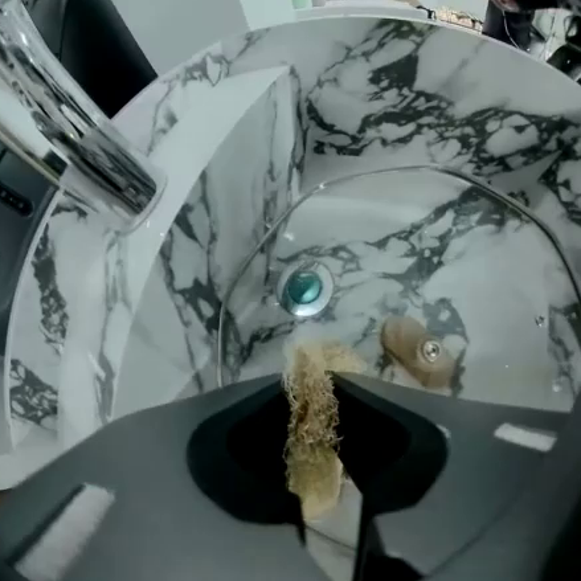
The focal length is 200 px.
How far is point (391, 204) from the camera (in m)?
0.216
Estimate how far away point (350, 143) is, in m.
0.233
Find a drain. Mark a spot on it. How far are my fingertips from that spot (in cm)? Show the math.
Where the fingertips would meet: at (328, 369), depth ≈ 11.0 cm
Drain: at (306, 286), depth ≈ 20.3 cm
Ahead = object depth - fingertip depth = 20.3 - 11.0 = 9.3 cm
Right of the fingertips ≈ -1.6 cm
Down from the fingertips ≈ -4.4 cm
Total distance = √(ahead² + right² + down²) = √(9.3² + (-1.6)² + (-4.4)²) = 10.4 cm
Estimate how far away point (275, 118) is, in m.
0.150
